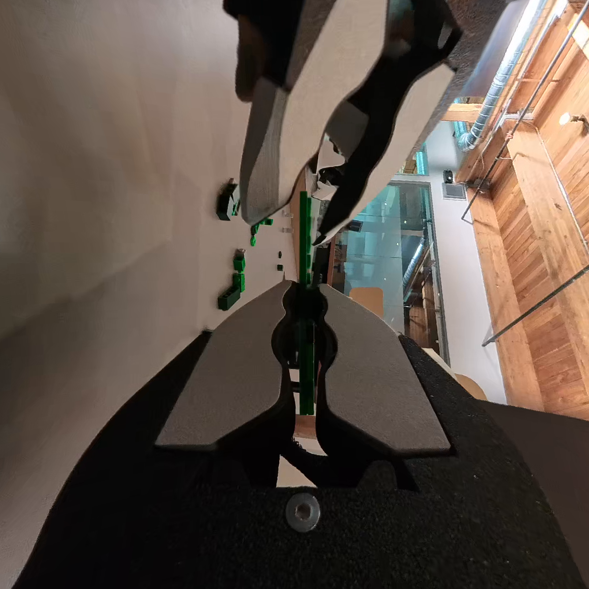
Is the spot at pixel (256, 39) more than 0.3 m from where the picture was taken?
No
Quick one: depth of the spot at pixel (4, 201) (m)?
0.085
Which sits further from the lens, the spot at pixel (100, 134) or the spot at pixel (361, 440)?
spot at pixel (100, 134)
